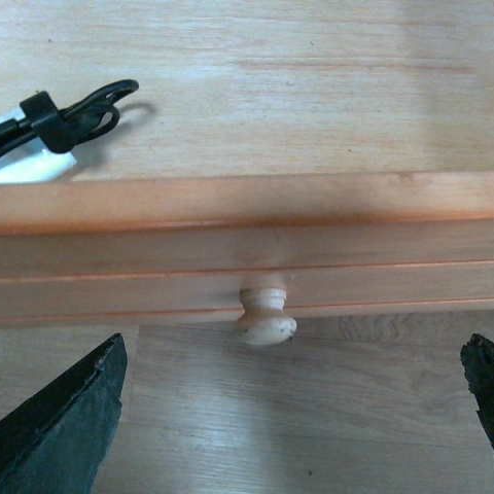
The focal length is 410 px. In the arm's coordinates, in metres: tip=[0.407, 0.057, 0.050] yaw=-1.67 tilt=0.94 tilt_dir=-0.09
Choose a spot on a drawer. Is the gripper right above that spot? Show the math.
Drawer: pixel (254, 258)
Going straight down, the gripper lands at: (262, 411)
Gap right in the image ~ -0.009 m
Gap up in the image ~ 0.028 m
Image right, in the arm's axes = (cos(yaw), sin(yaw)) = (cos(-1.67), sin(-1.67)) = (-0.099, -0.995)
Image up, in the arm's axes = (-sin(yaw), cos(yaw)) = (0.995, -0.099)
Move = gap right * image right + gap up * image up = -0.009 * (-0.099, -0.995) + 0.028 * (0.995, -0.099) = (0.029, 0.006) m
Target = tip + move = (0.407, 0.057) + (0.029, 0.006) = (0.436, 0.063) m
Length of the move = sqrt(0.029**2 + 0.006**2) = 0.030 m
Lined up (within 0.02 m)? 0.030 >= 0.02, so no
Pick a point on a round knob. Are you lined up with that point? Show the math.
Round knob: pixel (267, 314)
Going straight down, the gripper lands at: (262, 411)
Gap right in the image ~ -0.004 m
Gap up in the image ~ 0.021 m
Image right, in the arm's axes = (cos(yaw), sin(yaw)) = (cos(-1.67), sin(-1.67)) = (-0.099, -0.995)
Image up, in the arm's axes = (-sin(yaw), cos(yaw)) = (0.995, -0.099)
Move = gap right * image right + gap up * image up = -0.004 * (-0.099, -0.995) + 0.021 * (0.995, -0.099) = (0.021, 0.002) m
Target = tip + move = (0.407, 0.057) + (0.021, 0.002) = (0.428, 0.059) m
Length of the move = sqrt(0.021**2 + 0.002**2) = 0.021 m
Lined up (within 0.02 m)? 0.021 >= 0.02, so no
